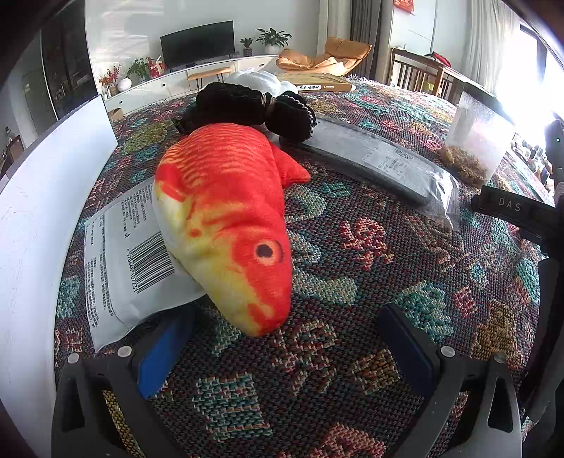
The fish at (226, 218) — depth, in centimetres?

Its depth is about 9.8 cm.

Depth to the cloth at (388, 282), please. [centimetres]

That's 12.6 cm.

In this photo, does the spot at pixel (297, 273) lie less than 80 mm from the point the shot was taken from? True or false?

false

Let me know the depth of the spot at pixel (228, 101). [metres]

Its depth is about 0.154 m.

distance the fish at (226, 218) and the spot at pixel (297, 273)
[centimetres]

Close to 5.6 cm.

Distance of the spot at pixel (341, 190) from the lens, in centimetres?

Maybe 17.6 cm.

